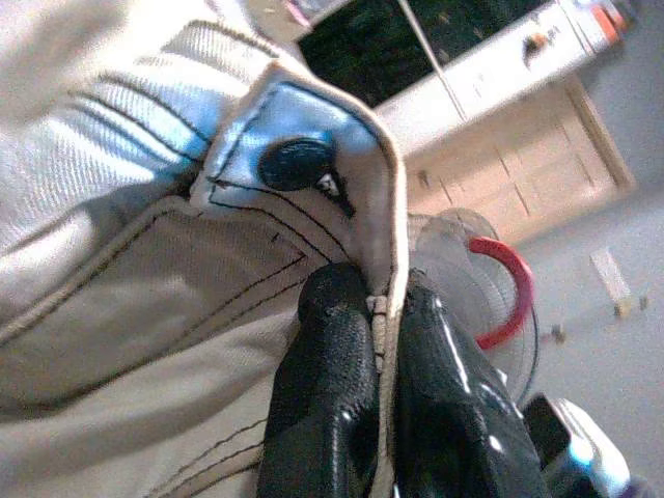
Give me the range from the camera to the spot at pixel column 362, row 334. Answer: roughly 2.6 in
Find a dark button. Give the pixel, then the depth in inches. Don't guess: give "skip" if it isn't shown. Answer: column 296, row 164, 3.4 in
For this image, determine the depth of the spot at pixel column 154, row 390. Answer: roughly 4.0 in
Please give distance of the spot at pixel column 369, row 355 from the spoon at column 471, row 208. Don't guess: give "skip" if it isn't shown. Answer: skip
